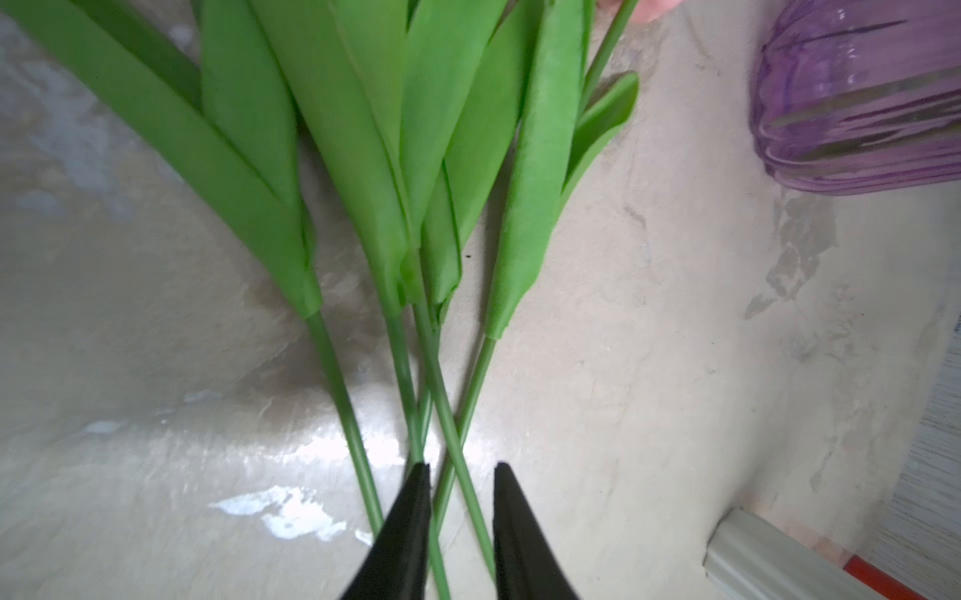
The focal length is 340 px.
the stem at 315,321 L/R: left
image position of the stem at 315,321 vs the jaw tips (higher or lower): higher
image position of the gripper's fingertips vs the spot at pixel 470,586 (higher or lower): higher
